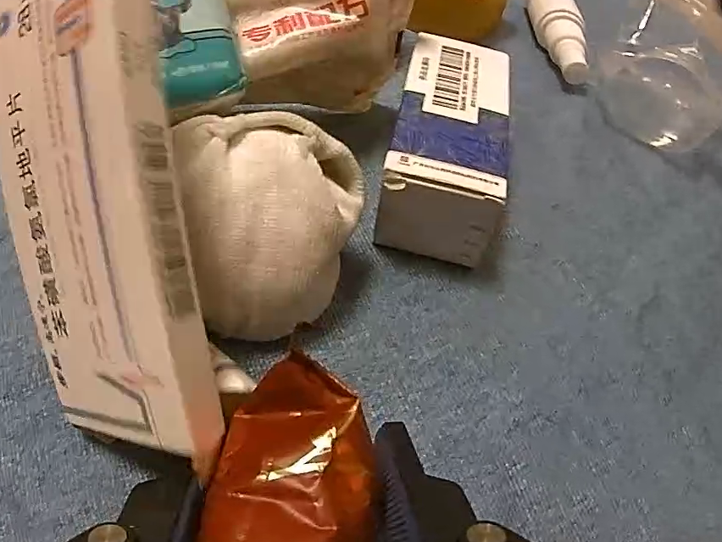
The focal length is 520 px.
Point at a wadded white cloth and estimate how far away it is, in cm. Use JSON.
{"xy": [274, 195], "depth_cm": 11.5}
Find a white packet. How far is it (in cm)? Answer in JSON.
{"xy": [316, 30], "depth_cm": 13.8}
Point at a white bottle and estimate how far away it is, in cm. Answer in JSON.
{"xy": [556, 19], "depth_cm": 21.8}
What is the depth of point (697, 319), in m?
0.149
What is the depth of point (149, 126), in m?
0.082
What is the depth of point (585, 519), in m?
0.115
